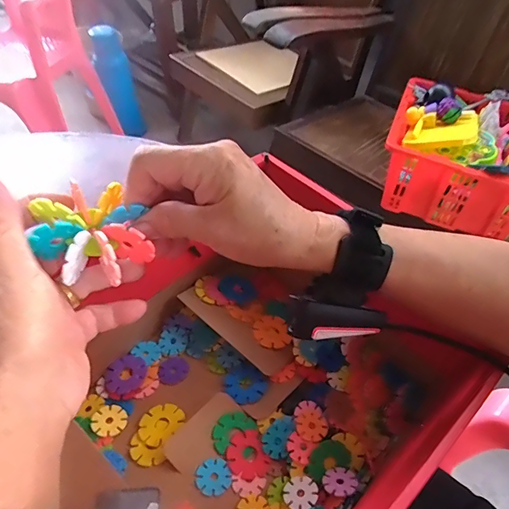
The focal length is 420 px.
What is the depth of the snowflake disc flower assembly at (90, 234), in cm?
24.0
